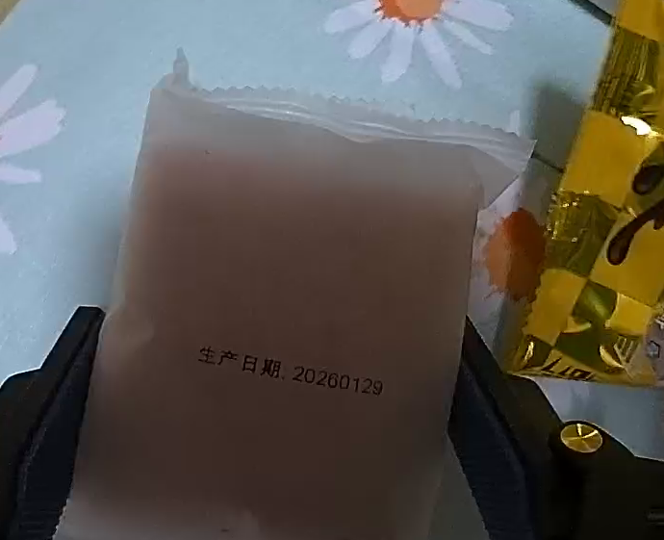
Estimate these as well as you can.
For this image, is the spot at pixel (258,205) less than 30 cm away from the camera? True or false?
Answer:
true
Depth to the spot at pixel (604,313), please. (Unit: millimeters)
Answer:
124 mm
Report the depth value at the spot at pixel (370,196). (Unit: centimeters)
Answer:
10.7 cm
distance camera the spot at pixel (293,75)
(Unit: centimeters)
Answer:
14.6 cm
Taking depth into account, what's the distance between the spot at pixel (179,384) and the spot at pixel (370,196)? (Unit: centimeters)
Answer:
4.8 cm
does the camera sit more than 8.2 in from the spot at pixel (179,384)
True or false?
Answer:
false
